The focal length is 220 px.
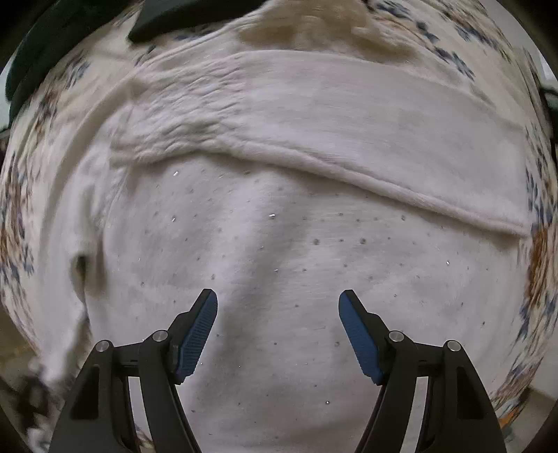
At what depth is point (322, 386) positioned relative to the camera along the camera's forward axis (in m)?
0.09

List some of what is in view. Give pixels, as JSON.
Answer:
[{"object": "white garment", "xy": [279, 244]}, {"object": "folded hem band", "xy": [349, 174]}]

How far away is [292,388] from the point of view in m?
0.09

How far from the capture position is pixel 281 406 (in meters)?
0.09

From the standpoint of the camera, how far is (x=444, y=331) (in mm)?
92

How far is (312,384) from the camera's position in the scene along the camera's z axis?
9.2cm

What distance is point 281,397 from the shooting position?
91 millimetres
